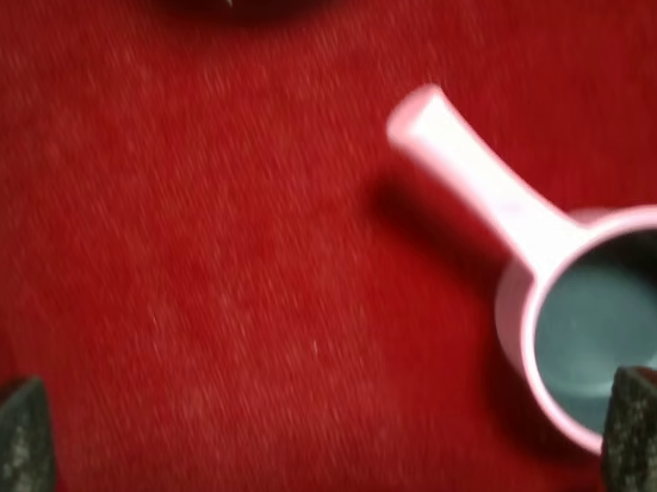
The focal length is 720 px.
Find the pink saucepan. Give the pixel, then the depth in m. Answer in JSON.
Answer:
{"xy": [607, 322], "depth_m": 0.297}

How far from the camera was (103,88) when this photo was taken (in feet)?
0.924

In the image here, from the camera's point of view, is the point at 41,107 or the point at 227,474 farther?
the point at 227,474

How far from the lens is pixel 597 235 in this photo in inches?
9.71

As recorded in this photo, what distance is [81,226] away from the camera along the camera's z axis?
0.288 m

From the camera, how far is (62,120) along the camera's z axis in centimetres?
28.3

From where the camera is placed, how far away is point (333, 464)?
0.306m

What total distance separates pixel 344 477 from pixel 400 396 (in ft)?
0.137

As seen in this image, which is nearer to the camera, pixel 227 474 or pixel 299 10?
pixel 299 10

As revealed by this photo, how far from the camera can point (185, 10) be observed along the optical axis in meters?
0.279

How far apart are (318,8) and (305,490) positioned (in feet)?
0.644

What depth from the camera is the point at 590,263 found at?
29.6cm

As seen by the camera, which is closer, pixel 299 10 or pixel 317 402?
pixel 299 10

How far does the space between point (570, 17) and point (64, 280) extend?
22.5cm

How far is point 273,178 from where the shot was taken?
11.38 inches

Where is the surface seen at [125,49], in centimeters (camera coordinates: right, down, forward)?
(-7.8, -7.6, 28.0)

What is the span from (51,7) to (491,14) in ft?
0.555

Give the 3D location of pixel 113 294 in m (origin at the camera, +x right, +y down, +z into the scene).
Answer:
(-0.087, 0.020, 0.293)
